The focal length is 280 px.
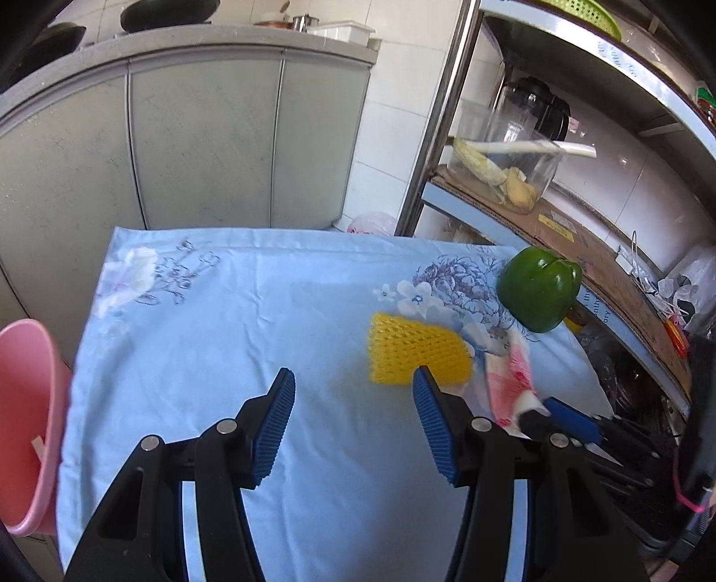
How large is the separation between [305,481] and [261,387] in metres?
0.069

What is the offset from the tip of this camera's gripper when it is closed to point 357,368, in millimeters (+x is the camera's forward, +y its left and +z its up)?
(67, -1, -12)

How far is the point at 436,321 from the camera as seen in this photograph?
247 millimetres

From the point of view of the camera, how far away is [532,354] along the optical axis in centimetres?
24.1

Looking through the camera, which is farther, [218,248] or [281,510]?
[218,248]

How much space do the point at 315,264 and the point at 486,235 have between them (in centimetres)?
31.5

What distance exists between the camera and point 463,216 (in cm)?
43.4

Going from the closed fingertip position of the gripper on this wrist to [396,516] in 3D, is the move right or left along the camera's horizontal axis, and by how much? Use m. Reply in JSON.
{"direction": "right", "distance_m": 0.025}

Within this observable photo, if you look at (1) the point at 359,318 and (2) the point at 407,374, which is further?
(1) the point at 359,318

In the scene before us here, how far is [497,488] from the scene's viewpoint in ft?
0.165

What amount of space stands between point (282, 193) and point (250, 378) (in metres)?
0.777

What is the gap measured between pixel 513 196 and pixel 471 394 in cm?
41.1

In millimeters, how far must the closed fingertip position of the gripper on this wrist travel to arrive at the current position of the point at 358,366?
70

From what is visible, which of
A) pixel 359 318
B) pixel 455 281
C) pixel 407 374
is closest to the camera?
pixel 407 374

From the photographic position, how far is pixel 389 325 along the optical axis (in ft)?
0.677

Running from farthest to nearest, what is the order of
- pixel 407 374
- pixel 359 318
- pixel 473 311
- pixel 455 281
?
1. pixel 455 281
2. pixel 473 311
3. pixel 359 318
4. pixel 407 374

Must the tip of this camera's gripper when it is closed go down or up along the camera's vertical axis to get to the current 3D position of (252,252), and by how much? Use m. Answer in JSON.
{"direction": "up", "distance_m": 0.083}

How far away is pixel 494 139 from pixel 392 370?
508 millimetres

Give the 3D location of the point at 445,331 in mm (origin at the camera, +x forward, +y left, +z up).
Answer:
(217, -73, -23)

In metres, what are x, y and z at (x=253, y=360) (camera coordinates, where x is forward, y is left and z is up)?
(0.184, 0.073, -0.040)

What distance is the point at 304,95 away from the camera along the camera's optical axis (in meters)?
0.616

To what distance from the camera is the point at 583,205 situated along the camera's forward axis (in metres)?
0.536

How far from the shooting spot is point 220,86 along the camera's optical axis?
42.2 cm

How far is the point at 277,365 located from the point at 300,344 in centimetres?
2.5

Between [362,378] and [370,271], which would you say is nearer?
[362,378]

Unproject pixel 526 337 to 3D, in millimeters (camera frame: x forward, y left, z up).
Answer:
(254, -183, -36)

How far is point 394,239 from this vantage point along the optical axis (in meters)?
0.301
